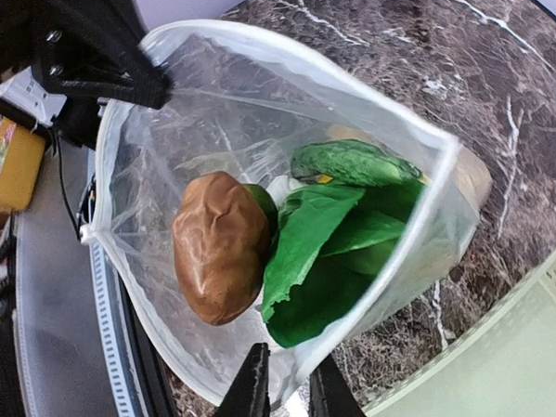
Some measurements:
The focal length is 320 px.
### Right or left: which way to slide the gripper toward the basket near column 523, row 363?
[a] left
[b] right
[b]

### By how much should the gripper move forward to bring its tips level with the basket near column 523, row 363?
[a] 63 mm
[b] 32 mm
[a]

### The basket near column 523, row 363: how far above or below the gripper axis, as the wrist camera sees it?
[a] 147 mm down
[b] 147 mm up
[a]

